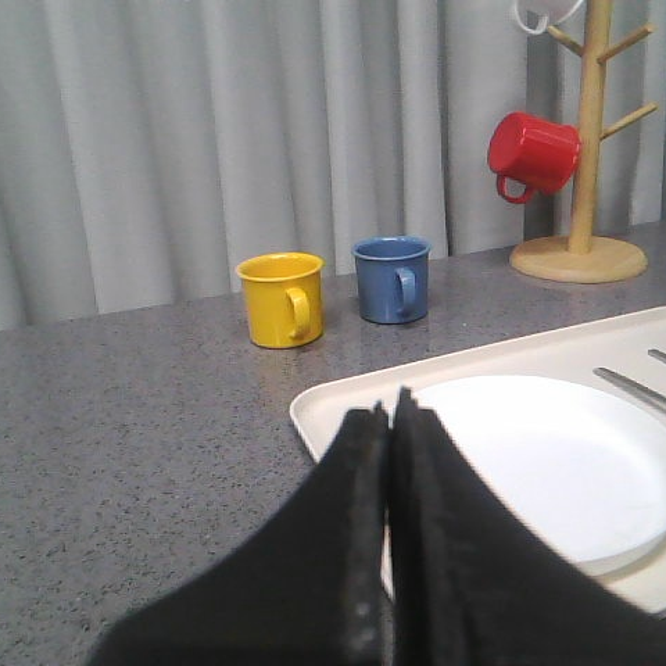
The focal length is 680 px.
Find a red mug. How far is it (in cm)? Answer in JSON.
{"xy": [533, 151], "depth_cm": 68.9}
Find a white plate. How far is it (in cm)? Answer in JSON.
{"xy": [588, 471], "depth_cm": 40.5}
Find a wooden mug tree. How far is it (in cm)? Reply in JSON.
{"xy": [584, 257], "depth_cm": 77.9}
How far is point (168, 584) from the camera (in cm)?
34.0
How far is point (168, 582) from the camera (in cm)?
34.2
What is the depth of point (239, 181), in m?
0.719
